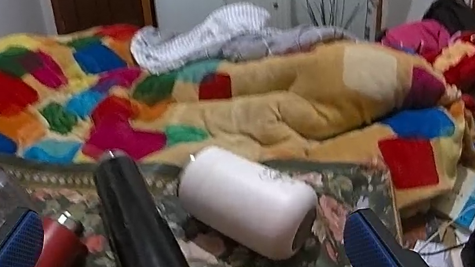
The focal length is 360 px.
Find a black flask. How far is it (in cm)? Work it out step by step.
Pixel: (143, 227)
Edge pixels: (110, 245), (164, 217)
Size in pixels = √((164 - 110)² + (245 - 217)²) = 61 px
Physical size ≈ 6.1 cm
Depth = focal length · physical size / size in pixels = 360 · 6.1 / 61 = 36.0 cm
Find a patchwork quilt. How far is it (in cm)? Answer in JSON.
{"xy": [201, 100], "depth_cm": 83.9}
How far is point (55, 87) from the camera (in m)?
0.930
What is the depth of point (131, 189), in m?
0.380
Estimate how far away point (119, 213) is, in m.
0.353
